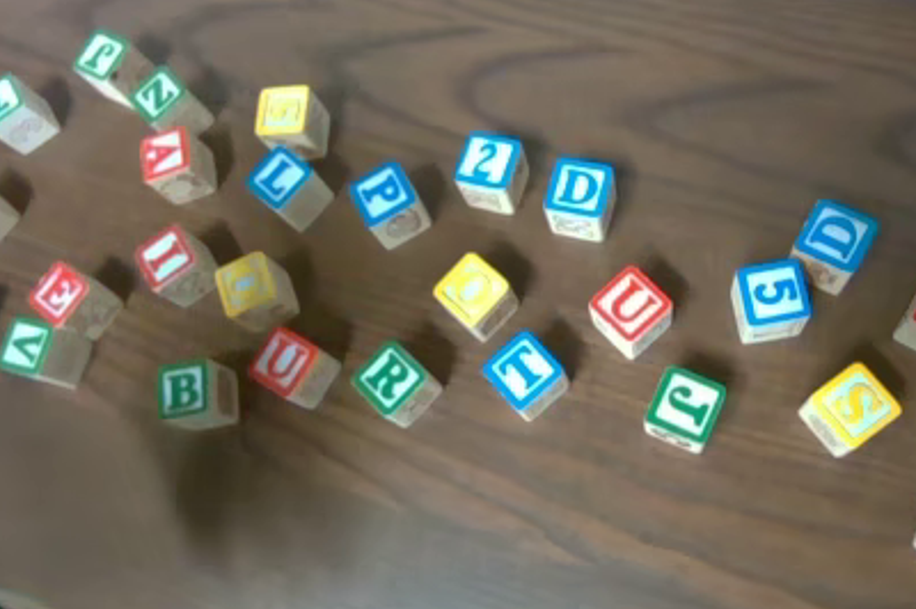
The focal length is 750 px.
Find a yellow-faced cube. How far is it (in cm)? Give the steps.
Location: (850, 406)
Edges: (818, 435), (880, 384)
Apparent size = √((880 − 818)² + (435 − 384)²) = 80 px
Physical size ≈ 3.6 cm
Depth = focal length × physical size ÷ apparent size = 750 × 3.6 ÷ 80 = 33.8 cm
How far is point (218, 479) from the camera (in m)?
0.409
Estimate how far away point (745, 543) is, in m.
0.356
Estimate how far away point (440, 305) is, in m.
0.410
